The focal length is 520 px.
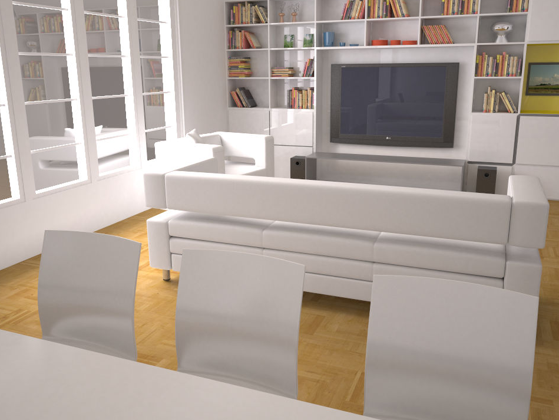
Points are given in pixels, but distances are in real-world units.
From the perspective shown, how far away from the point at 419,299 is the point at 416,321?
0.07m

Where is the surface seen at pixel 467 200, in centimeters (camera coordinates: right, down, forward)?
(106, -6, 294)

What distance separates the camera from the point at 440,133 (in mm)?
6756

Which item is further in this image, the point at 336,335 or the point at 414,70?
the point at 414,70

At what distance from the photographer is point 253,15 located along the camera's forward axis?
282 inches

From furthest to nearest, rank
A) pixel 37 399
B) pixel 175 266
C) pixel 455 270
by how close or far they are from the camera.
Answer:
pixel 175 266 > pixel 455 270 > pixel 37 399

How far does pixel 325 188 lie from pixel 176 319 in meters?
1.58

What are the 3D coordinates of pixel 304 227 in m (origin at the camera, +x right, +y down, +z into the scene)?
(0.17, 0.12, 3.51)

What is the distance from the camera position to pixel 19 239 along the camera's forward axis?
14.4 feet

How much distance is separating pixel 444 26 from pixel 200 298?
5.57m

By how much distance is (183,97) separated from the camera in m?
6.41

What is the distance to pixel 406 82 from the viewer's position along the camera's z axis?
676cm

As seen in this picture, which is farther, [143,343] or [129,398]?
[143,343]

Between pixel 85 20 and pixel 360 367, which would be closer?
pixel 360 367

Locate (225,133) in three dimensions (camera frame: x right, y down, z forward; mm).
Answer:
(-625, -897, 6074)

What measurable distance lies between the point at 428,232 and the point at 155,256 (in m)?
1.97

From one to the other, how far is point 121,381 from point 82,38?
13.7ft

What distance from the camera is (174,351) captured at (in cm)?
300

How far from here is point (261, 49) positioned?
717 cm

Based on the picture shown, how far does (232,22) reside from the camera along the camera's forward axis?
7264 mm

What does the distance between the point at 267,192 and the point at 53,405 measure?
7.16 ft

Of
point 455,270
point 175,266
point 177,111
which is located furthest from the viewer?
point 177,111

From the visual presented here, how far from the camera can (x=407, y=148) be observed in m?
7.04
